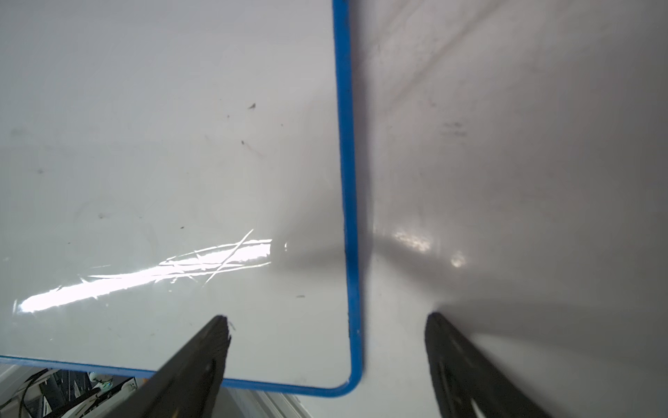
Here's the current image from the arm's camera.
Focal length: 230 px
Q1. Relative move from jaws to the whiteboard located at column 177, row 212 (cm)?
A1. Left 8 cm, then up 3 cm, then forward 5 cm

